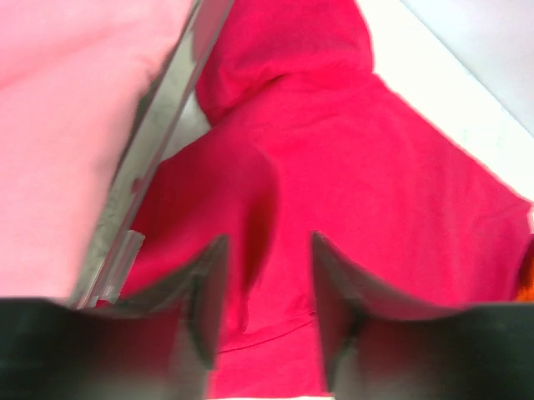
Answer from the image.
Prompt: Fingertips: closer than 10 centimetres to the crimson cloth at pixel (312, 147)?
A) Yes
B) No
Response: B

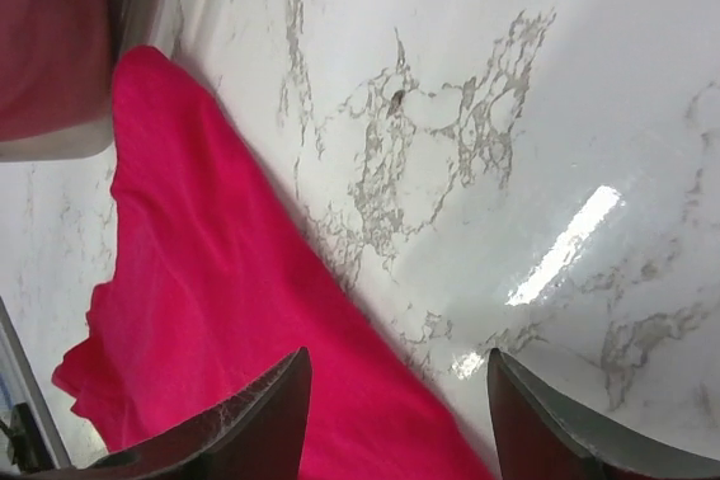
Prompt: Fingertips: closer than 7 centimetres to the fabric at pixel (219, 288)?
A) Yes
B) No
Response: B

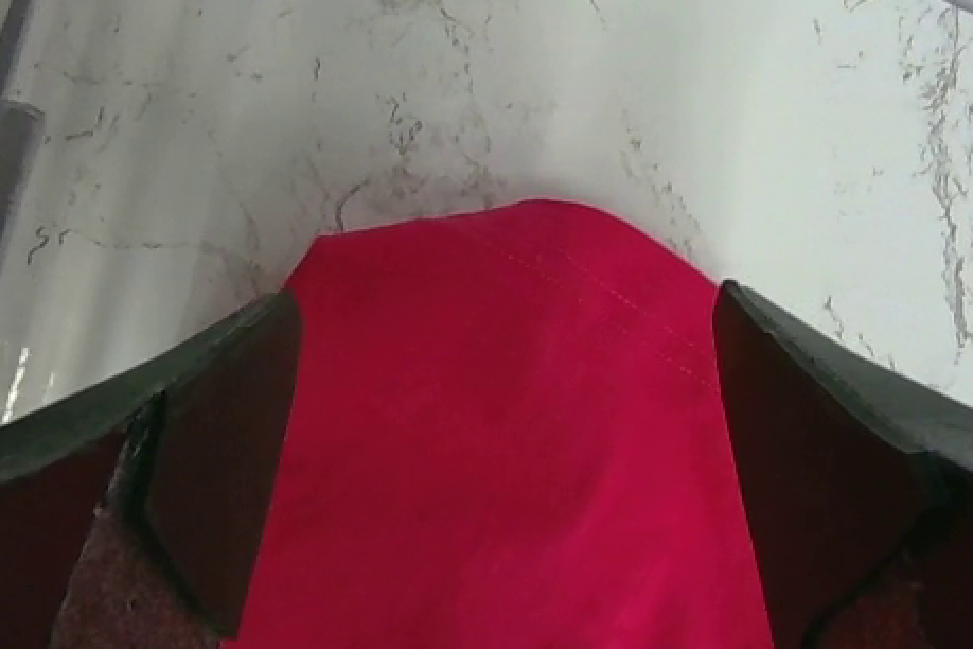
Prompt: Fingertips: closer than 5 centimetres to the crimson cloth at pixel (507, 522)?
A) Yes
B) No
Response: B

